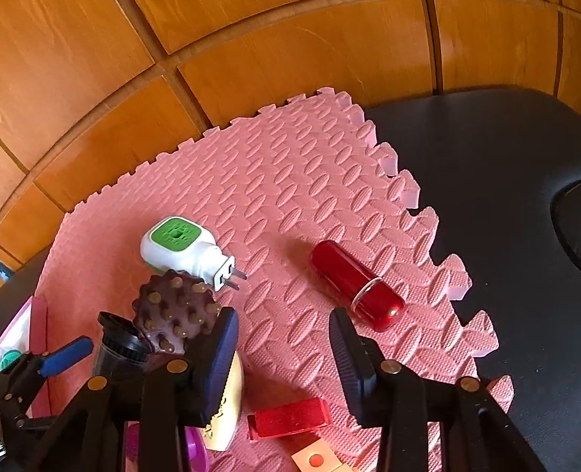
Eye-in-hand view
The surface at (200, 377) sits 7.4cm from the camera.
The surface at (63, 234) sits 38.6cm from the camera.
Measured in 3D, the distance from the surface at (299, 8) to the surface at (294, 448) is 44.2cm.
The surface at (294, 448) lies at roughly 12.7cm from the camera.
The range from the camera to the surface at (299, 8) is 26.6cm.
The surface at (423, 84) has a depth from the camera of 35.9cm.
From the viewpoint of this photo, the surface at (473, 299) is 14.7cm away.
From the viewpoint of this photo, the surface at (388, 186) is 22.2cm away.
